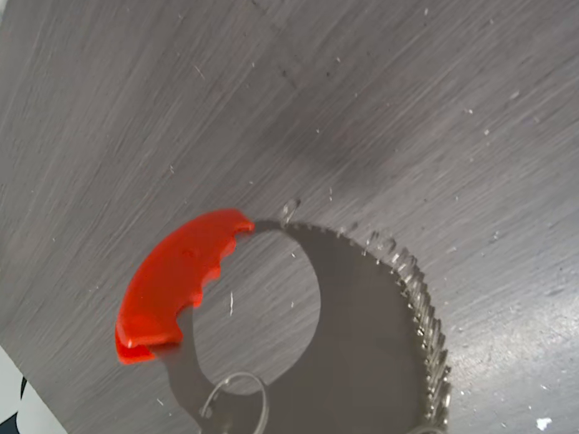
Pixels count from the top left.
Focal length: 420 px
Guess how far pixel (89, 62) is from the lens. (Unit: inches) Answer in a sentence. In this image, the depth of pixel (89, 62) is roughly 13.8 in.
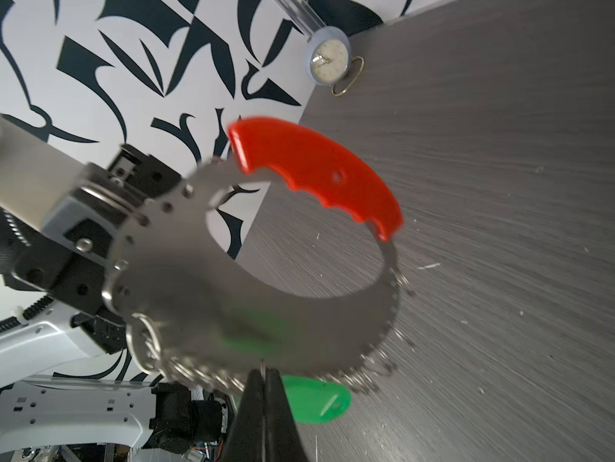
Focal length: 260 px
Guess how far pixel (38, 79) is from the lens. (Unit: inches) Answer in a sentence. In this image, the depth of pixel (38, 79) is roughly 15.6 in.
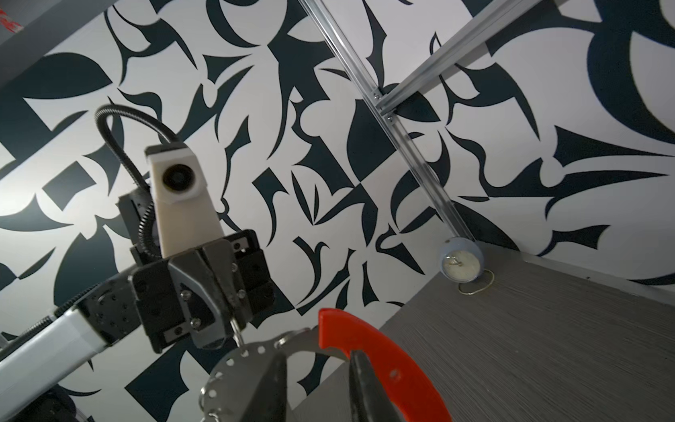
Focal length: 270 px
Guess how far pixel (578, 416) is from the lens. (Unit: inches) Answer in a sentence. In this image, the depth of pixel (578, 416) is roughly 13.3 in.
